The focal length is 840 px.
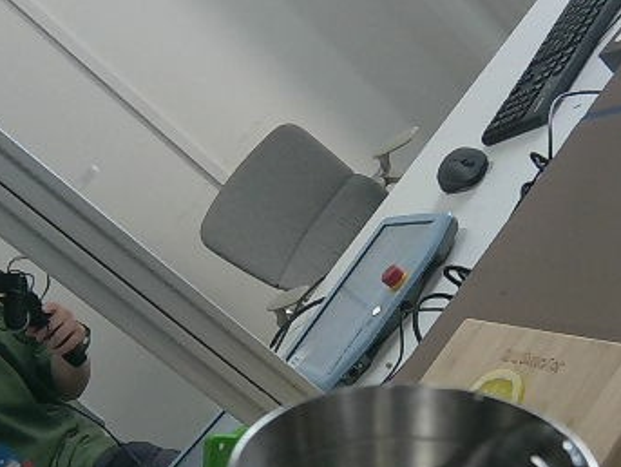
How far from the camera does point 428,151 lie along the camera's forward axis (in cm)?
150.9

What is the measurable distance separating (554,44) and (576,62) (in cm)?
12.0

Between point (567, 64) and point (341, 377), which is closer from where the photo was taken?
point (341, 377)

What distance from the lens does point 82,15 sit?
2.556m

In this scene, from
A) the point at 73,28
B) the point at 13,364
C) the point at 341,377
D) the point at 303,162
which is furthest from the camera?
the point at 73,28

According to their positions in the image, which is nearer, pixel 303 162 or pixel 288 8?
pixel 303 162

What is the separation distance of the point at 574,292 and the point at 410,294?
0.455m

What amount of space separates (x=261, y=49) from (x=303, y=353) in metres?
1.725

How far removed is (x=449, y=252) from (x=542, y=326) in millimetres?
494

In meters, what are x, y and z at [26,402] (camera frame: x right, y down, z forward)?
(-0.550, 0.328, 1.631)

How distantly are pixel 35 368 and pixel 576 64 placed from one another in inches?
44.99

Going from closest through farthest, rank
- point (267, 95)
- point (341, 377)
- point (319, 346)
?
point (341, 377)
point (319, 346)
point (267, 95)

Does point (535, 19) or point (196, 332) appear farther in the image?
point (535, 19)

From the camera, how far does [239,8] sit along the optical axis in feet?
8.931

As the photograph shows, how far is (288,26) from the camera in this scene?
109.28 inches

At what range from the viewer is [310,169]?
2283 mm

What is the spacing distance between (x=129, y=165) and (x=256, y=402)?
200.0cm

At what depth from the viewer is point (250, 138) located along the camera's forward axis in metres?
2.716

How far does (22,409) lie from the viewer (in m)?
1.617

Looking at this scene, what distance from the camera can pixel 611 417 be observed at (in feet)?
1.524

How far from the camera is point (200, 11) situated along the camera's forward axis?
267.9cm

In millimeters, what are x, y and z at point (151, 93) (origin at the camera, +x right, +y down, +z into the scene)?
(-483, -424, 2614)

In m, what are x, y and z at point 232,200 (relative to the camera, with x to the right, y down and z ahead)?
(-0.200, -0.085, 2.186)
